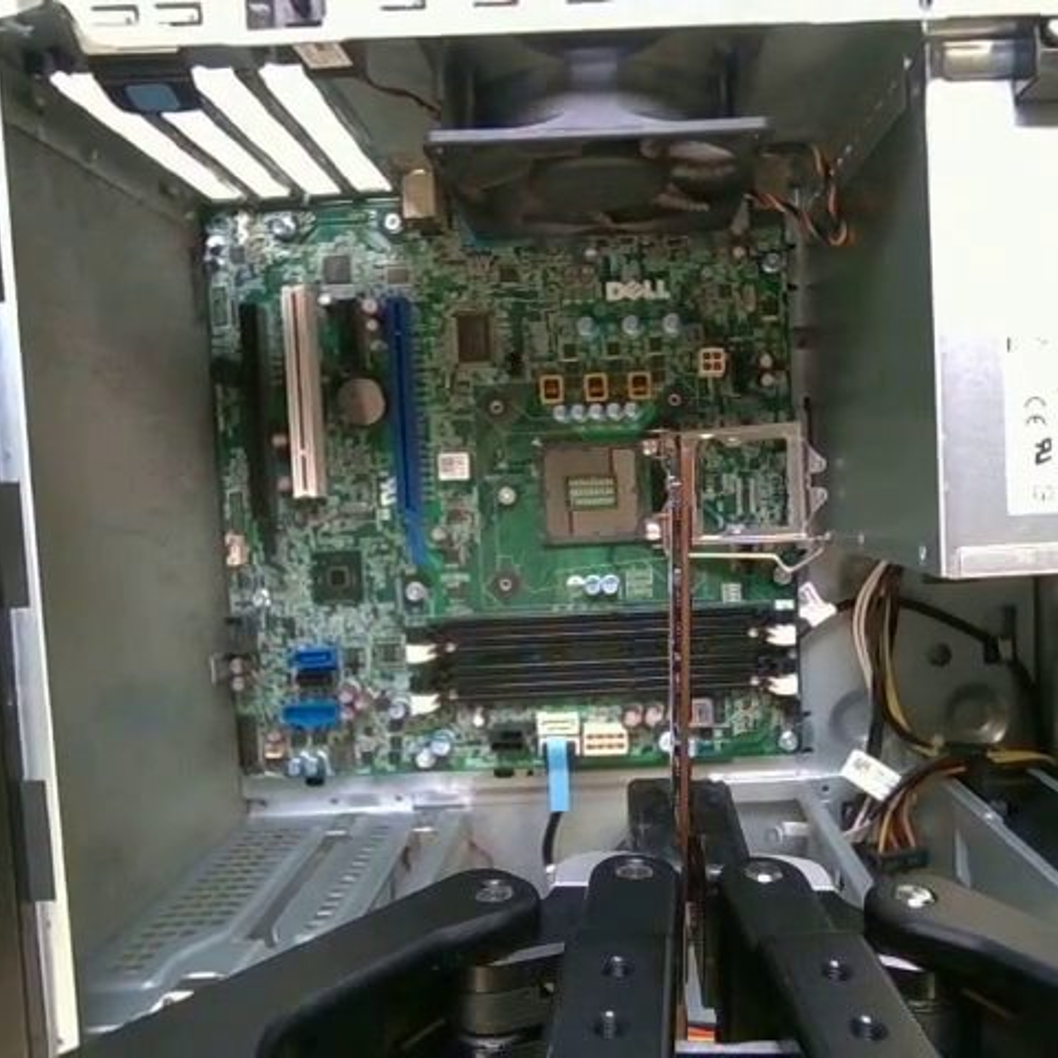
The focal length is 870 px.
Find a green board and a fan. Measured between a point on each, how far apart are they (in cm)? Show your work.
Green board: at (556, 351), depth ≈ 36.9 cm
Fan: at (600, 137), depth ≈ 22.8 cm
Offset across the image ≈ 3.4 cm
Depth offset = 36.9 - 22.8 = 14.1 cm
Distance = √(offset across the image² + depth offset²) = √(3.4² + 14.1²) = 14.5 cm
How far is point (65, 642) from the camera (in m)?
0.269
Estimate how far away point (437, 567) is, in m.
0.374
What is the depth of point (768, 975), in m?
0.088
